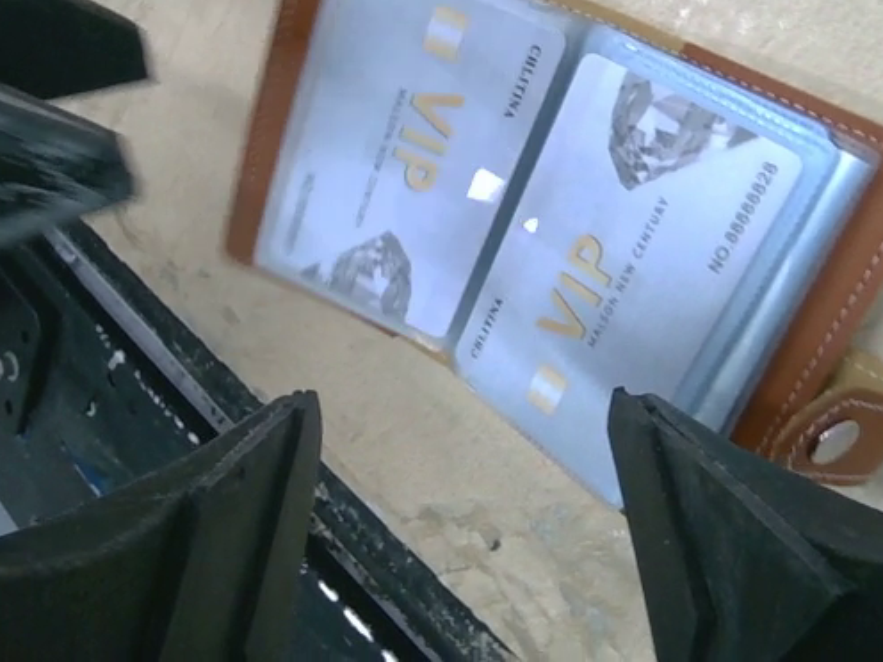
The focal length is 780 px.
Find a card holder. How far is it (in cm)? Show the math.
Pixel: (335, 137)
Endpoints: (503, 413), (666, 33)
Size in the image = sqrt((666 - 503)^2 + (413 - 33)^2) = 413 px
Physical size ≈ 9.8 cm
Distance from the camera = focal length * physical size / size in the image = 780 * 9.8 / 413 = 18.5 cm
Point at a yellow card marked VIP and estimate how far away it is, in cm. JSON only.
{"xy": [445, 25], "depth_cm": 18.3}
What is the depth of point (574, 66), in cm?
17.4
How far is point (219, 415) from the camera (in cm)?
28.3
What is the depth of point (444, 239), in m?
0.197
